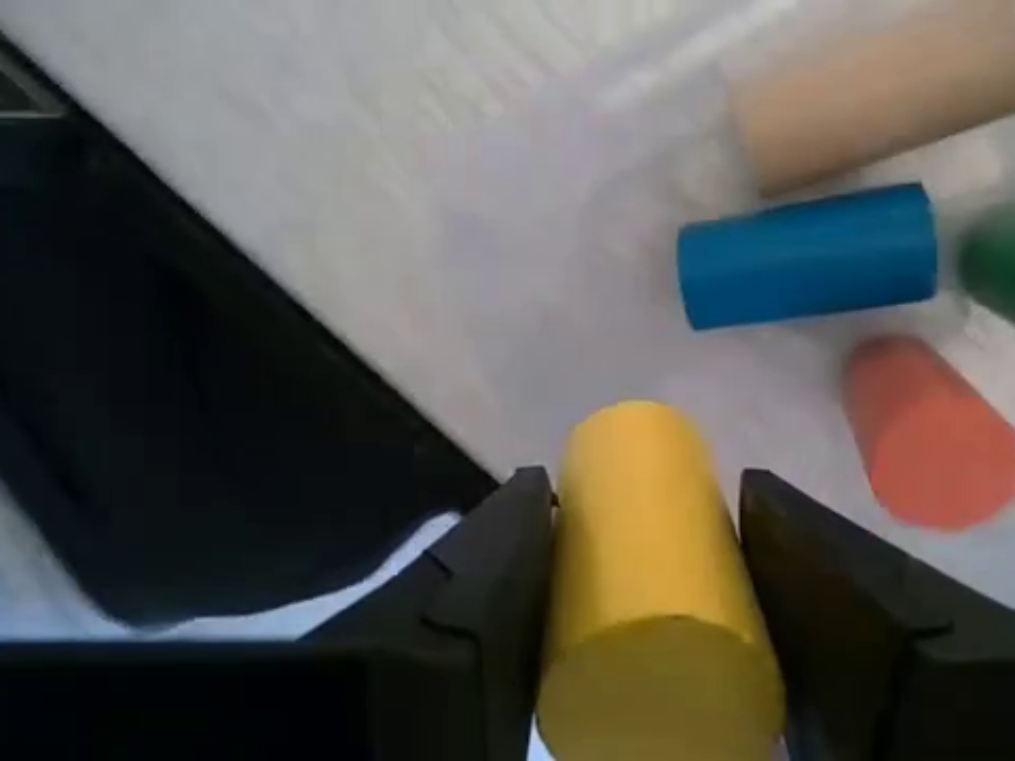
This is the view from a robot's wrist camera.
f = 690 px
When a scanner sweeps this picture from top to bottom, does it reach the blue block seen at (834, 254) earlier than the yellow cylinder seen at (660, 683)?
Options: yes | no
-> yes
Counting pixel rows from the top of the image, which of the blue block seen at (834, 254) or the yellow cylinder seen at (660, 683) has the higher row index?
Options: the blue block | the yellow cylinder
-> the yellow cylinder
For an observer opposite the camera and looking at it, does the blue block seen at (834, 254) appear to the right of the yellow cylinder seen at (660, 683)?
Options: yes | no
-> no
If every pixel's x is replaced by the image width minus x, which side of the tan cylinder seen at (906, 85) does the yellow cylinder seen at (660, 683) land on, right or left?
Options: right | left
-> right
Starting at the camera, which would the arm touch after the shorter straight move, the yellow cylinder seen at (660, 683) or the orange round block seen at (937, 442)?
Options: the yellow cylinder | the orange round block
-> the yellow cylinder
